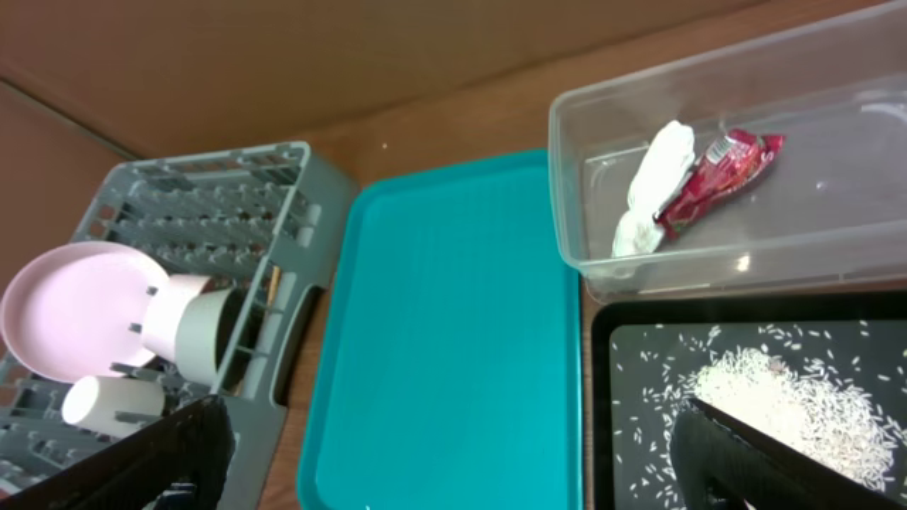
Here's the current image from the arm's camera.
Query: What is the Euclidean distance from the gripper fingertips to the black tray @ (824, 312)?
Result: 15.6 inches
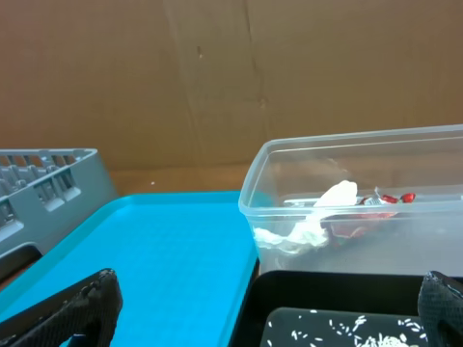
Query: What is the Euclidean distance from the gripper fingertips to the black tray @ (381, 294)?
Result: 8.9 inches
